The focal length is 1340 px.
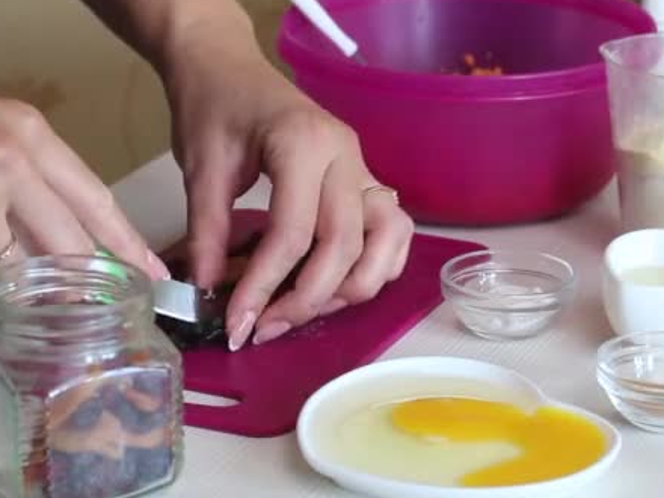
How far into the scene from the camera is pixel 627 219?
88cm

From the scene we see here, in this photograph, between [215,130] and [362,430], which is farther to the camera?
[215,130]

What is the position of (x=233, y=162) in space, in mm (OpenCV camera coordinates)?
(-61, -54, 826)

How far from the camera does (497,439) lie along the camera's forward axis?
63 centimetres

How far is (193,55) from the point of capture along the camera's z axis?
0.88 m

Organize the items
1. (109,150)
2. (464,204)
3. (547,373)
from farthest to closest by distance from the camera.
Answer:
1. (109,150)
2. (464,204)
3. (547,373)

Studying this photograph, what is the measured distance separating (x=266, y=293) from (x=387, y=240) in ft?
0.29

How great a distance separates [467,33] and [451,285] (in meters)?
0.33

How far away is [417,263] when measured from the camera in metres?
0.86

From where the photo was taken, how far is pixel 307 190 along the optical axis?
0.78 meters

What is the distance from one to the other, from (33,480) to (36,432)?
23 mm

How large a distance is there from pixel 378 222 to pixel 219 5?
0.22 m

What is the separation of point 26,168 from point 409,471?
235mm

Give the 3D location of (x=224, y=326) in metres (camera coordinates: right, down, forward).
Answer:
(-0.06, 0.04, 0.75)

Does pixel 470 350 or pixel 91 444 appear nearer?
pixel 91 444

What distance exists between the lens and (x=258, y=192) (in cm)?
97

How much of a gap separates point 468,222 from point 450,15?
0.20m

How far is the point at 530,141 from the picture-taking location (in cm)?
88

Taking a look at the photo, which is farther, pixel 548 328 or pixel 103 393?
pixel 548 328

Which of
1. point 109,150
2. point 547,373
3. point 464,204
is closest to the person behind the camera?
point 547,373

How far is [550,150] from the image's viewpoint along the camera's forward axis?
2.92 feet

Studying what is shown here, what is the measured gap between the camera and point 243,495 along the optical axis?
0.61m

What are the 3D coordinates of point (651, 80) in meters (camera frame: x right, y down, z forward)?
(0.20, -0.11, 0.85)
